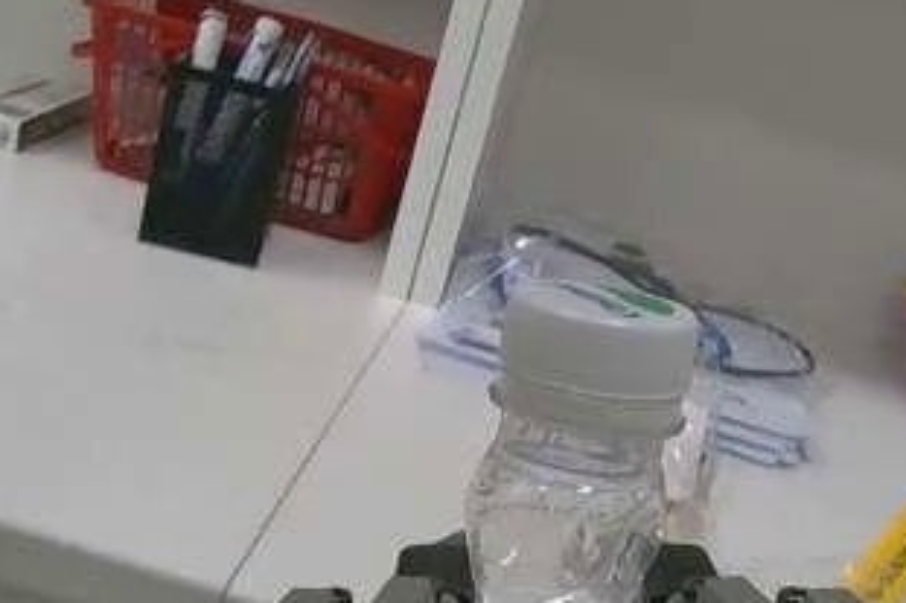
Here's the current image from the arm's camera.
From this vantage point, how far off is the black holder at (225, 126)?
A: 65 cm
B: 97 cm
A
width of the black holder at (225, 126)?
A: 4 cm
B: 12 cm
C: 7 cm
C
Whats the length of the black holder at (225, 126)
A: 20 cm
B: 10 cm
C: 5 cm
B
